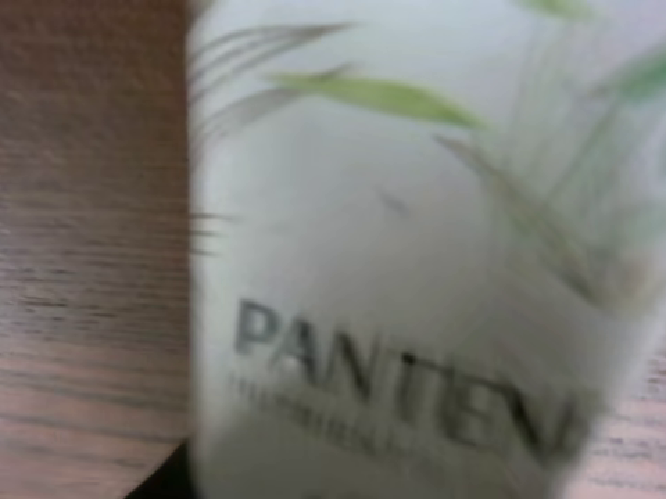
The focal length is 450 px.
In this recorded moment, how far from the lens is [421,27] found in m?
0.072

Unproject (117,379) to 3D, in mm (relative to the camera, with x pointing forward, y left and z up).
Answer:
(104, 51, -31)

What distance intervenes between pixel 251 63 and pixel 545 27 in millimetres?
48

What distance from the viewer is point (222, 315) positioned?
0.306 feet

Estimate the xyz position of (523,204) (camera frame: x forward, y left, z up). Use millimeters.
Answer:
(81, -34, 8)

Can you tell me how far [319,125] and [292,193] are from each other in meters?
0.013

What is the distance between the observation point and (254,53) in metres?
0.074

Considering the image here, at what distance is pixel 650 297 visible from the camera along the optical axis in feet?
0.297

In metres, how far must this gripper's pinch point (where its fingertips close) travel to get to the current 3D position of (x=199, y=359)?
0.029

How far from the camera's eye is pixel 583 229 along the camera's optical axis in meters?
0.084

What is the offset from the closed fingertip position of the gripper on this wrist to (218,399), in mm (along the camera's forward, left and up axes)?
(8, 23, 0)

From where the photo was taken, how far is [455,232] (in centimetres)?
8.3

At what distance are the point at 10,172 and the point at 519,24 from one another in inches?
3.80

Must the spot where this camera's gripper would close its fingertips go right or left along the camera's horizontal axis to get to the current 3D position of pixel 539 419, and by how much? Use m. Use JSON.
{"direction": "right", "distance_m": 0.049}

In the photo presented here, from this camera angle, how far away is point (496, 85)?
2.93 inches

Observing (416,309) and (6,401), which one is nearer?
(416,309)

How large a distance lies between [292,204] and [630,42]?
61 mm

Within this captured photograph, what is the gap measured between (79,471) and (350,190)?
0.105 m

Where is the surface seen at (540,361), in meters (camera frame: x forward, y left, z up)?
(0.094, -0.043, -0.023)

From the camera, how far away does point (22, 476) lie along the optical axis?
11.7cm

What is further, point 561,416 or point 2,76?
point 561,416

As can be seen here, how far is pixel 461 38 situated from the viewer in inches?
2.83

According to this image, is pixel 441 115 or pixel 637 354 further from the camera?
pixel 637 354

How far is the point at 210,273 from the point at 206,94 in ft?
0.114
